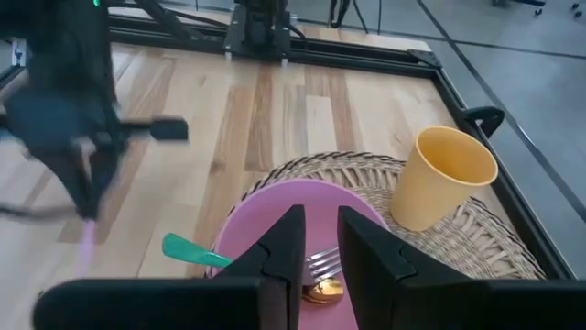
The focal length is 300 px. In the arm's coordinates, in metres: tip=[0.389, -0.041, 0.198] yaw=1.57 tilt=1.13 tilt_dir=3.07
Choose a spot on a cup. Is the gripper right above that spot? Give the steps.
Cup: pixel (452, 168)
Spot straight below the gripper: below the image
Gap right in the image ~ 0.178 m
Gap up in the image ~ 0.159 m
Image right, in the arm's axes = (cos(yaw), sin(yaw)) = (cos(1.57), sin(1.57)) = (0.001, 1.000)
Image up, in the arm's axes = (-sin(yaw), cos(yaw)) = (-1.000, 0.001)
Move = gap right * image right + gap up * image up = 0.178 * (0.001, 1.000) + 0.159 * (-1.000, 0.001) = (-0.159, 0.178) m
New position = tip + move = (0.389, -0.041) + (-0.159, 0.178) = (0.230, 0.137) m
Distance to move = sqrt((-0.159)**2 + 0.178**2) = 0.239 m
Lined up (within 0.02 m)? 0.239 >= 0.02, so no
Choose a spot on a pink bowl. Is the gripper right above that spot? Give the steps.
Pink bowl: pixel (320, 195)
Spot straight below the gripper: below the image
Gap right in the image ~ 0.033 m
Gap up in the image ~ 0.115 m
Image right, in the arm's axes = (cos(yaw), sin(yaw)) = (cos(1.57), sin(1.57)) = (0.001, 1.000)
Image up, in the arm's axes = (-sin(yaw), cos(yaw)) = (-1.000, 0.001)
Move = gap right * image right + gap up * image up = 0.033 * (0.001, 1.000) + 0.115 * (-1.000, 0.001) = (-0.115, 0.033) m
New position = tip + move = (0.389, -0.041) + (-0.115, 0.033) = (0.274, -0.008) m
Distance to move = sqrt((-0.115)**2 + 0.033**2) = 0.120 m
Lined up (within 0.02 m)? 0.120 >= 0.02, so no
